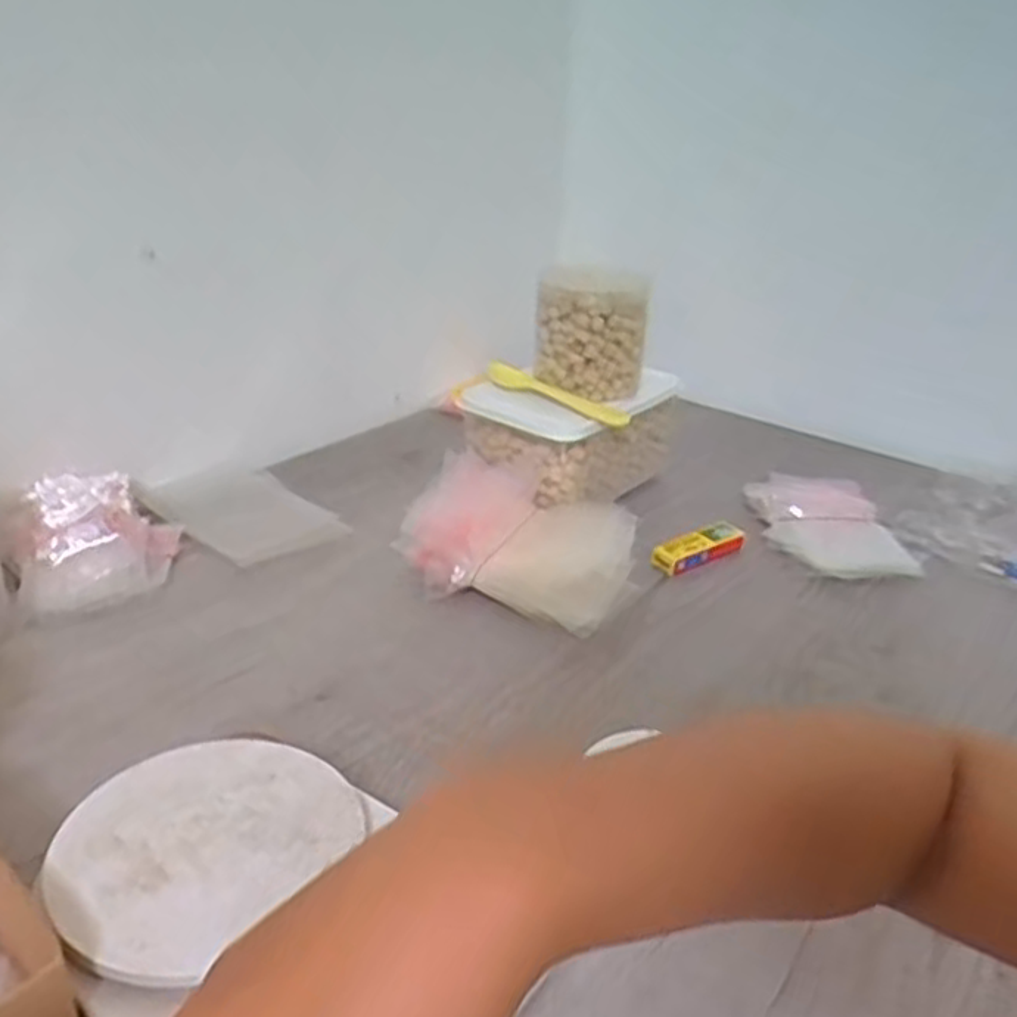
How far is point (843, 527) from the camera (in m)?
0.774
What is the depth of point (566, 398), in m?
0.776
